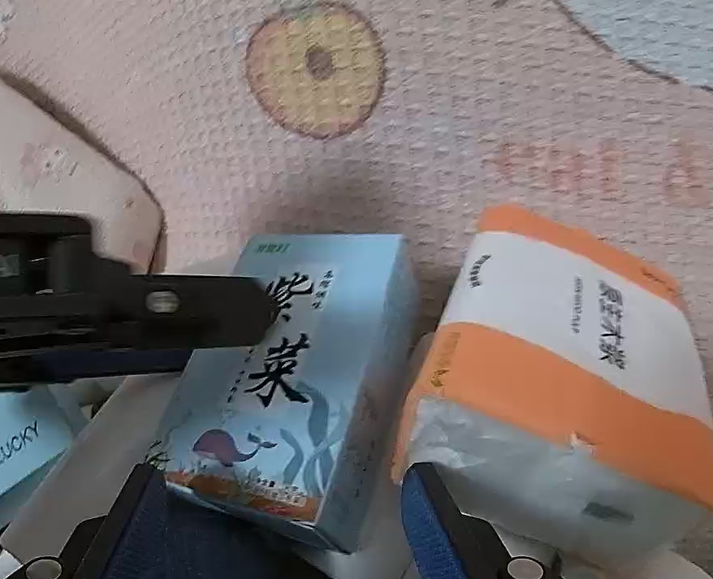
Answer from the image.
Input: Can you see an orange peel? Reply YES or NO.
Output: NO.
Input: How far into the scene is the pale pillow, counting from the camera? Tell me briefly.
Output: The camera is 25.3 centimeters from the pale pillow.
